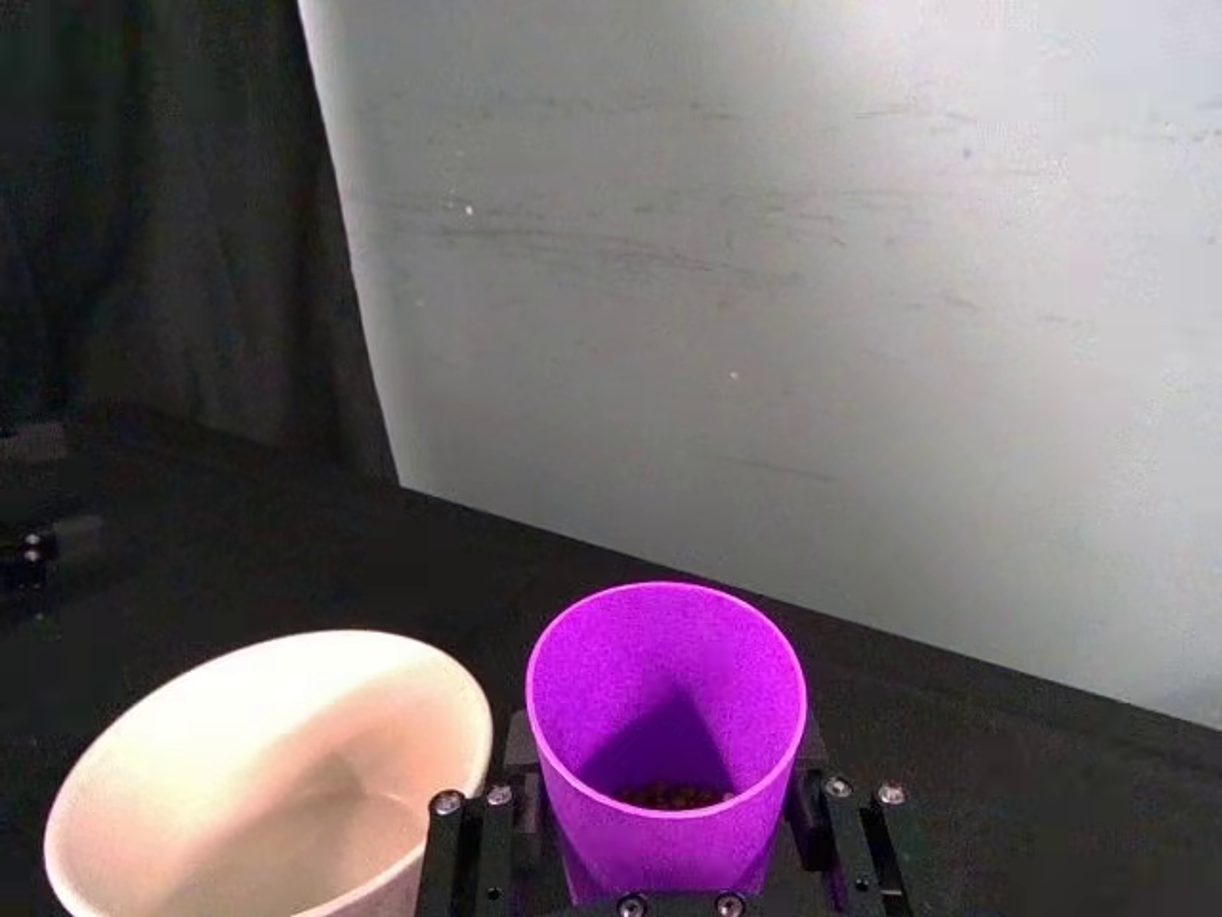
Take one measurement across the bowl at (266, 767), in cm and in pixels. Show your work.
Actual size ≈ 13.3 cm
Opposite edges: (71, 773), (485, 773)
Size in pixels = 485 - 71 = 414 px
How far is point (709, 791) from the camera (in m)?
0.170
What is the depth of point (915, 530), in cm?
70.9
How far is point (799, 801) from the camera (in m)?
0.142
